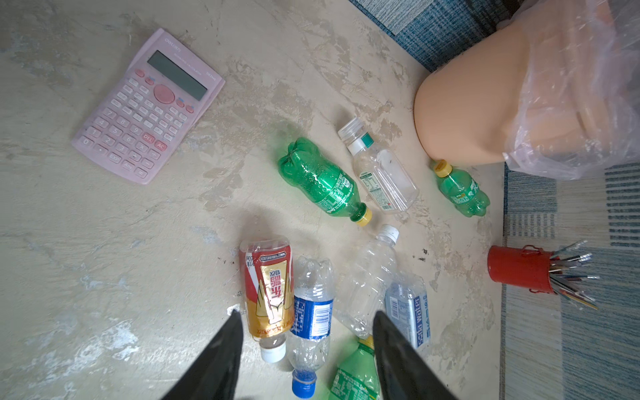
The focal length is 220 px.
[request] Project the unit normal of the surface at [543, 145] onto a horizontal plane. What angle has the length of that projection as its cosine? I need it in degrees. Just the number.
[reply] 40
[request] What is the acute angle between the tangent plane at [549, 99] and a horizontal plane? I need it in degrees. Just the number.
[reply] 72
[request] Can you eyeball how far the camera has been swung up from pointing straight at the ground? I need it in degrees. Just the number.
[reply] 32
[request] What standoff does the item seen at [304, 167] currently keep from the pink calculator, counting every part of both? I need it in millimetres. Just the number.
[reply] 104
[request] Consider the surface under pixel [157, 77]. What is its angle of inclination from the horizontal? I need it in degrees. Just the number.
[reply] 3
